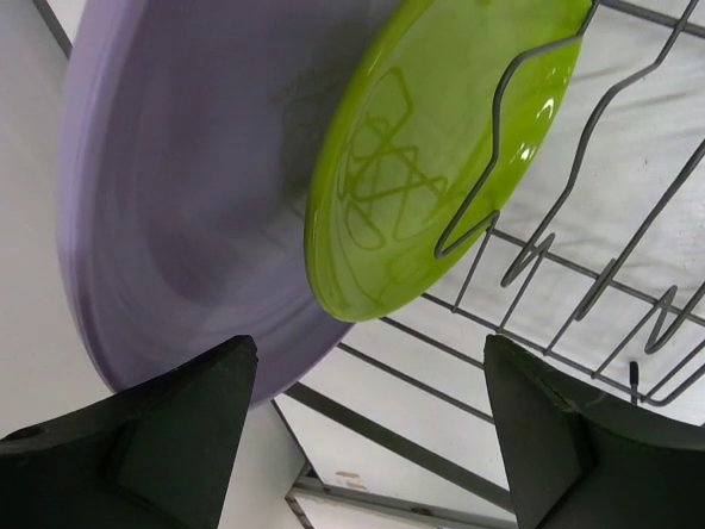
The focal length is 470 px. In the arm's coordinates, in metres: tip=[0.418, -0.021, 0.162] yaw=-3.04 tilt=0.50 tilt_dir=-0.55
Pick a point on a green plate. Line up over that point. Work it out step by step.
Green plate: at (417, 167)
Going straight down, the gripper lands at: (424, 262)
Gap right in the image ≈ 0.002 m
Gap up in the image ≈ 0.046 m
Image right, in the arm's axes = (cos(yaw), sin(yaw)) = (cos(-3.04), sin(-3.04)) = (-0.995, -0.101)
Image up, in the arm's axes = (-sin(yaw), cos(yaw)) = (0.101, -0.995)
Move = gap right * image right + gap up * image up = 0.002 * (-0.995, -0.101) + 0.046 * (0.101, -0.995) = (0.003, -0.046) m
New position = tip + move = (0.418, -0.021) + (0.003, -0.046) = (0.421, -0.067) m
Length of the move = sqrt(0.003^2 + (-0.046)^2) = 0.046 m
Already lined up (within 0.02 m)? 0.046 >= 0.02, so no
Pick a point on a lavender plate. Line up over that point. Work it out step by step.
Lavender plate: at (179, 203)
Going straight down, the gripper lands at: (424, 262)
Gap right in the image ≈ -0.039 m
Gap up in the image ≈ 0.051 m
Image right, in the arm's axes = (cos(yaw), sin(yaw)) = (cos(-3.04), sin(-3.04)) = (-0.995, -0.101)
Image up, in the arm's axes = (-sin(yaw), cos(yaw)) = (0.101, -0.995)
Move = gap right * image right + gap up * image up = -0.039 * (-0.995, -0.101) + 0.051 * (0.101, -0.995) = (0.044, -0.047) m
New position = tip + move = (0.418, -0.021) + (0.044, -0.047) = (0.462, -0.068) m
Length of the move = sqrt(0.044^2 + (-0.047)^2) = 0.064 m
Already lined up (within 0.02 m)? 0.064 >= 0.02, so no
